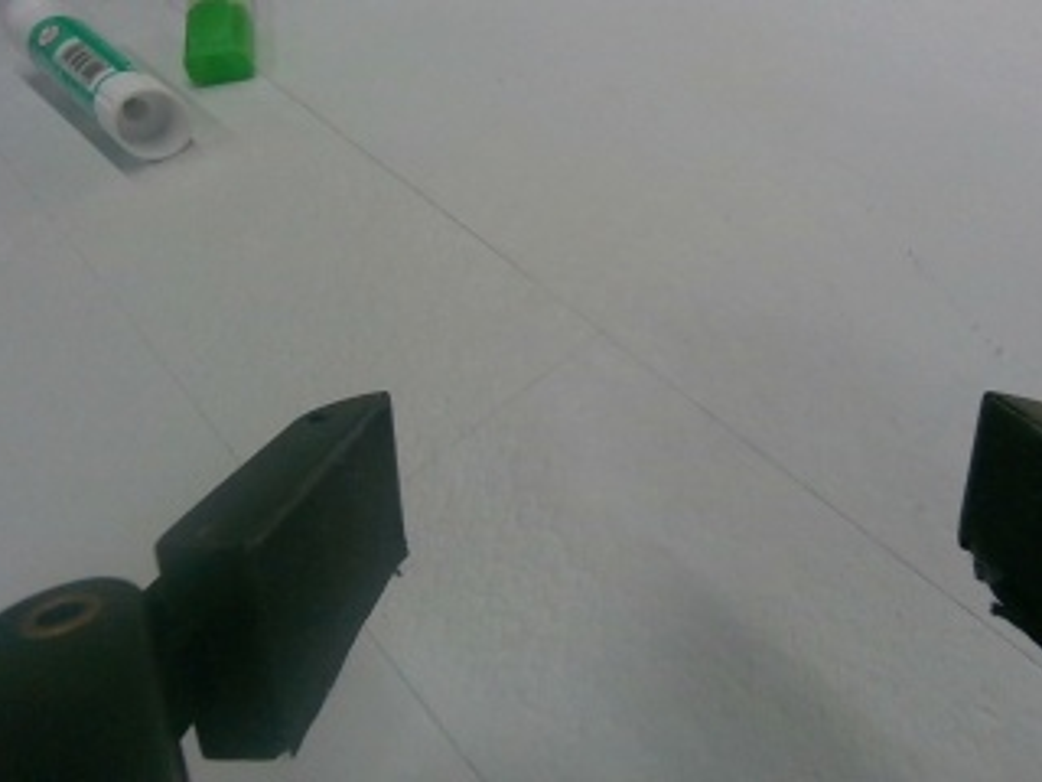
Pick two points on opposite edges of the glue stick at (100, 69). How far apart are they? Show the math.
Real size ≈ 2.0 cm
Endpoints: (76, 95), (117, 53)
Apparent size = sqrt((117 - 76)^2 + (95 - 53)^2) = 59 px
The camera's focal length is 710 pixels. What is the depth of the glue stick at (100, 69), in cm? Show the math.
Depth = focal length * real size / apparent size = 710 * 2.0 / 59 = 24.1 cm
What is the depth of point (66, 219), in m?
0.23
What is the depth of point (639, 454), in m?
0.17
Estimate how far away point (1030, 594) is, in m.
0.08
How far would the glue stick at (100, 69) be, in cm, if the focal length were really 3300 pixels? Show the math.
Depth = focal length * real size / apparent size = 3300 * 2.0 / 59 = 111.9 cm
